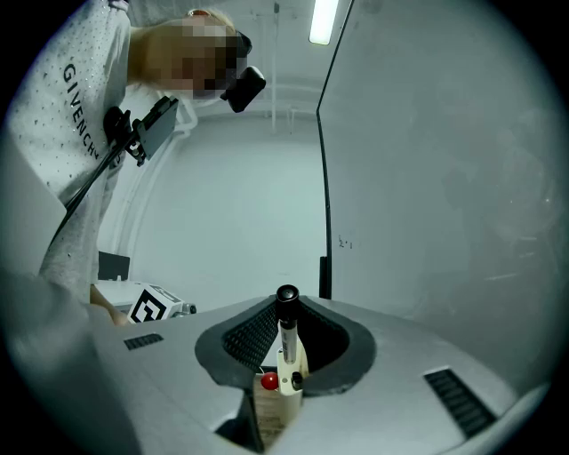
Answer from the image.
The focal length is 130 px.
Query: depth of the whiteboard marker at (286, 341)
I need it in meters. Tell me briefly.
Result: Around 0.11 meters.
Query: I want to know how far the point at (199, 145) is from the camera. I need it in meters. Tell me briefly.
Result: Roughly 2.11 meters.
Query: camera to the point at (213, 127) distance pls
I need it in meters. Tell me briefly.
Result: Approximately 2.28 meters.
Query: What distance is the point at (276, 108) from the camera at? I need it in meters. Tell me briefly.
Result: It's 2.18 meters away.
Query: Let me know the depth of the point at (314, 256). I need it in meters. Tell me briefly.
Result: 1.58 meters.
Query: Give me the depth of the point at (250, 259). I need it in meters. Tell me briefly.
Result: Estimated at 1.55 meters.
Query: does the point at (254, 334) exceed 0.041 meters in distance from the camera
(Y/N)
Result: Y
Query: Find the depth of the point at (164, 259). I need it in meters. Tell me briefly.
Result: About 1.49 meters from the camera.
